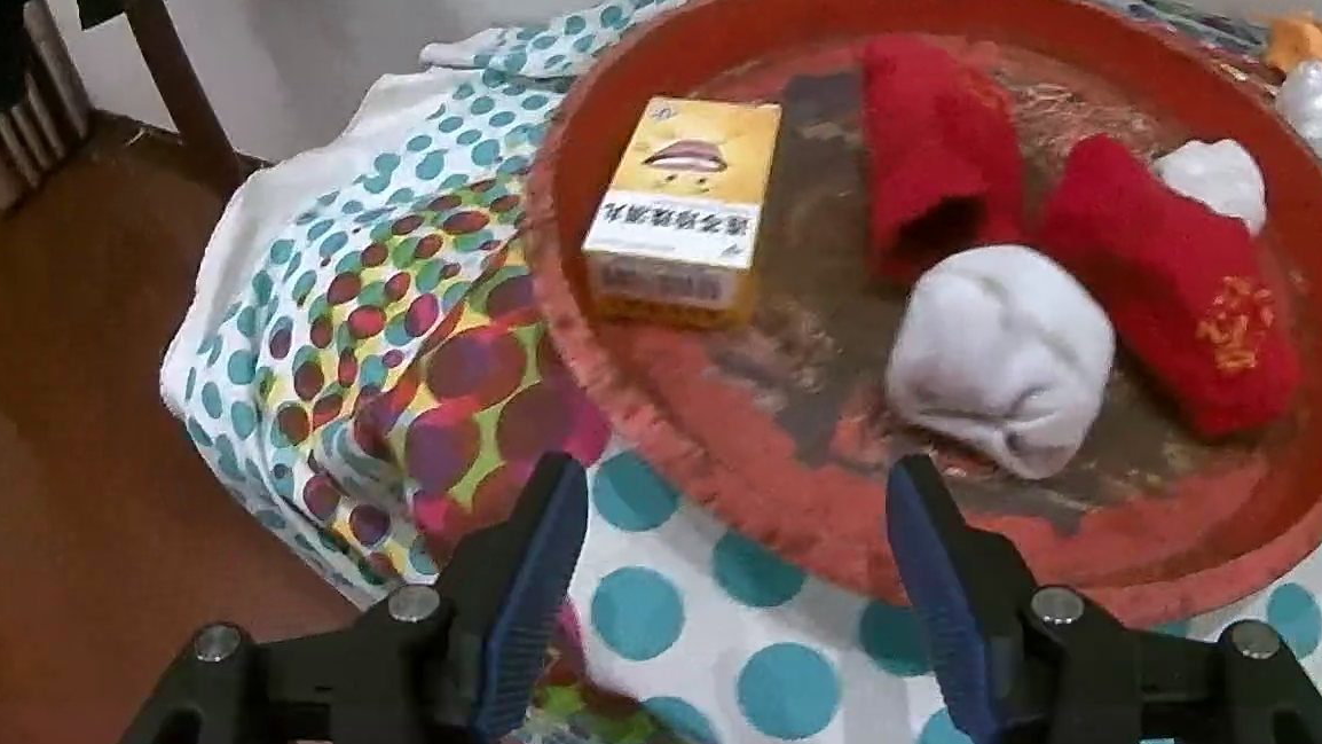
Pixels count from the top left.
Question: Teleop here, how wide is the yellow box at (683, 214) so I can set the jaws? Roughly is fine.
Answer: It's about 5cm across.

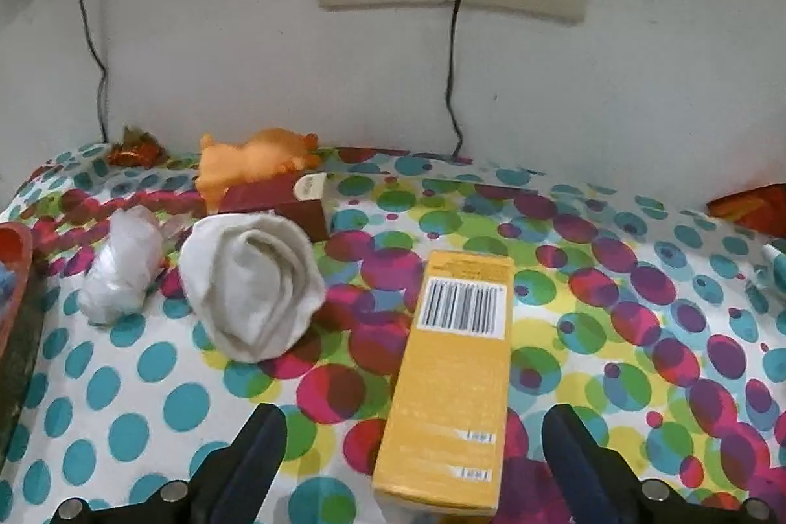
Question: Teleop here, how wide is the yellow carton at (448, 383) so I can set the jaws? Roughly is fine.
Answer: It's about 3cm across.

